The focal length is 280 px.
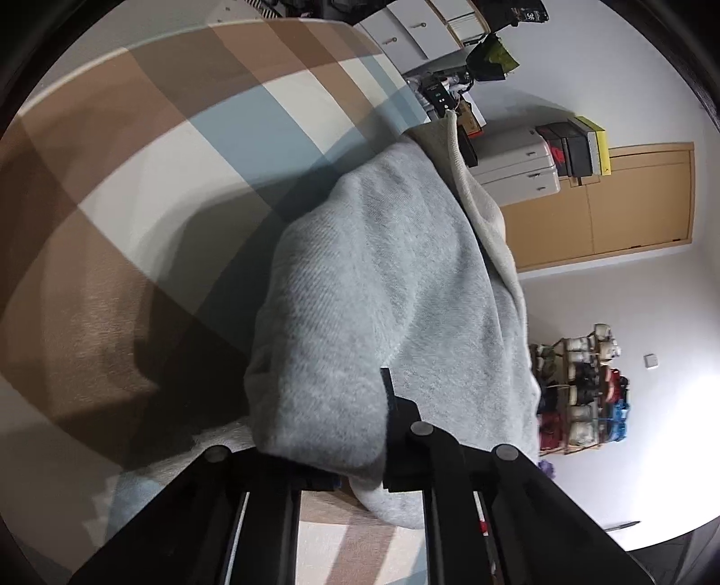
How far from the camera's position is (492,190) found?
4.569 ft

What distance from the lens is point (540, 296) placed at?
6.597 ft

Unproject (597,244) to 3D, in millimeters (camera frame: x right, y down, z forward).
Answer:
(1953, -538, 1642)

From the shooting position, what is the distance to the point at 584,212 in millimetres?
1517

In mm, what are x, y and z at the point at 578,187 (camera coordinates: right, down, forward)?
(1568, -878, 1405)

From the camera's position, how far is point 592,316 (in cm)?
158.9

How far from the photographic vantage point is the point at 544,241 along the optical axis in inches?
73.80

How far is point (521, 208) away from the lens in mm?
1762

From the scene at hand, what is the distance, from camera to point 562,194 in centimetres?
151.1

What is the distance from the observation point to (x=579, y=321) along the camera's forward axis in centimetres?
164.7

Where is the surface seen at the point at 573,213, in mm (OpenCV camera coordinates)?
(1623, -729, 1577)

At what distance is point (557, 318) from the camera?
1.783 metres
